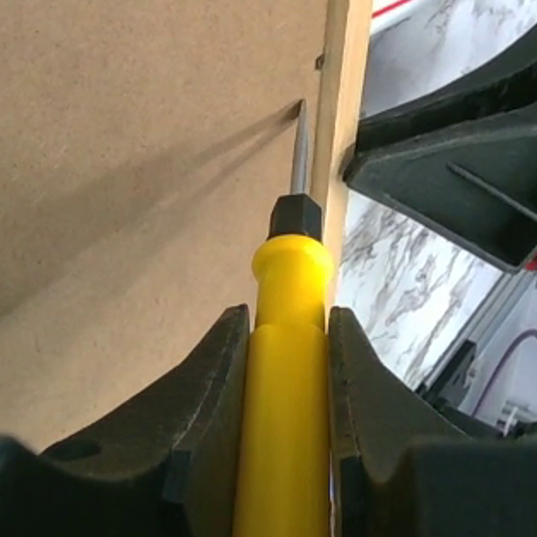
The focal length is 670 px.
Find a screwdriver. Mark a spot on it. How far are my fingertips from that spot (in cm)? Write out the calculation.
Where the fingertips would meet: pixel (290, 322), depth ≈ 14.9 cm
Screwdriver: pixel (286, 344), depth ≈ 12.1 cm
Forward = object depth − fingertip depth = 12.1 − 14.9 = -2.8 cm
Right of the fingertips ≈ 0.1 cm
Down from the fingertips ≈ 0.1 cm
Total distance = √(forward² + right² + down²) = √((-2.8)² + 0.1² + 0.1²) = 2.8 cm
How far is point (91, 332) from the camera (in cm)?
16.9
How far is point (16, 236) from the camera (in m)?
0.137
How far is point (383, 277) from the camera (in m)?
0.406
